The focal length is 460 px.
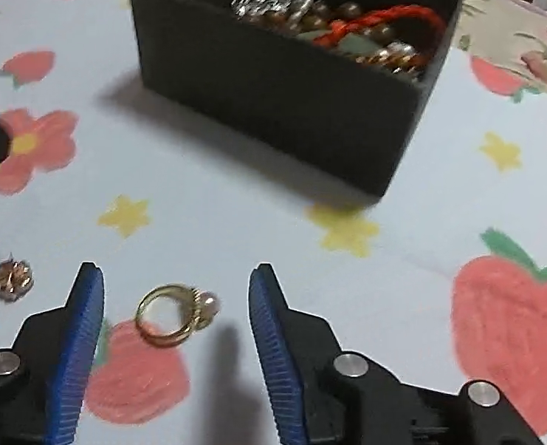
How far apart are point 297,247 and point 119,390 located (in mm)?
79

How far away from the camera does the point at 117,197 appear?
0.559ft

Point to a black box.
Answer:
(275, 103)

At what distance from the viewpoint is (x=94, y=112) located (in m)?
0.20

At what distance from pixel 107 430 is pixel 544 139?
24.8cm

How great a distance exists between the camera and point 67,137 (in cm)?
18.7

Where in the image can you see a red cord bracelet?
(414, 12)

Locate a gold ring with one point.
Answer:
(176, 312)

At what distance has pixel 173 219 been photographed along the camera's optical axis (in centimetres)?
16.8

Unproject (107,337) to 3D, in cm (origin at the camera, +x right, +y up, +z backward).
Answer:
(-5.2, -3.8, -13.7)

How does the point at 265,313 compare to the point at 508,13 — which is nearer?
the point at 265,313

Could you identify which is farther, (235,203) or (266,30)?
(235,203)

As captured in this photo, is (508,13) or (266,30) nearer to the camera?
(266,30)

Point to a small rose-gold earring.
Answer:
[13,281]

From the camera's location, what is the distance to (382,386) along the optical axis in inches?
3.11

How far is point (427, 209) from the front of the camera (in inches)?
7.21

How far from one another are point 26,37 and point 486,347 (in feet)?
0.96

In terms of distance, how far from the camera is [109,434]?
11.8 centimetres

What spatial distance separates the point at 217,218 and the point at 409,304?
3.07 inches

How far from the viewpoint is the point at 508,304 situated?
15.9 cm

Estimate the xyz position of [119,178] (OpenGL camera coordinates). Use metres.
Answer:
(-0.062, 0.017, -0.176)
